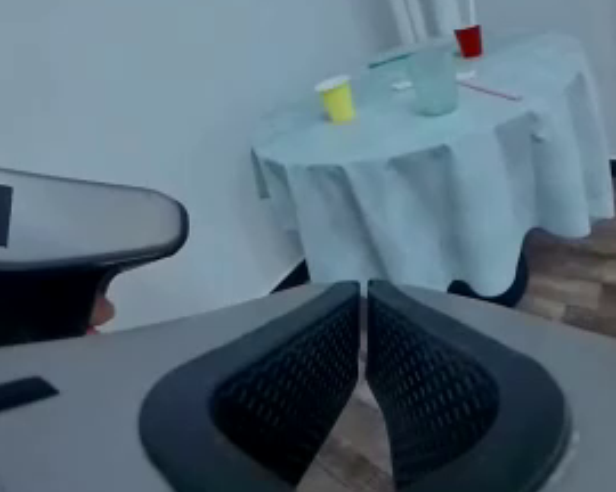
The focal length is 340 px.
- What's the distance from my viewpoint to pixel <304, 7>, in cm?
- Roughly 107.0 cm.
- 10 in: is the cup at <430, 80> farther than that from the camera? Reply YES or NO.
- YES.
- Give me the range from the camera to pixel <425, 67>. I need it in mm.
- Roughly 430 mm.
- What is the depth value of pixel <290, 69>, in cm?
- Roughly 112.0 cm.
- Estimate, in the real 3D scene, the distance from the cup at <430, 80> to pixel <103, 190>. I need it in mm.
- Roughly 468 mm.
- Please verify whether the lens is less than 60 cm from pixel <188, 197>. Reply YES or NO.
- NO.
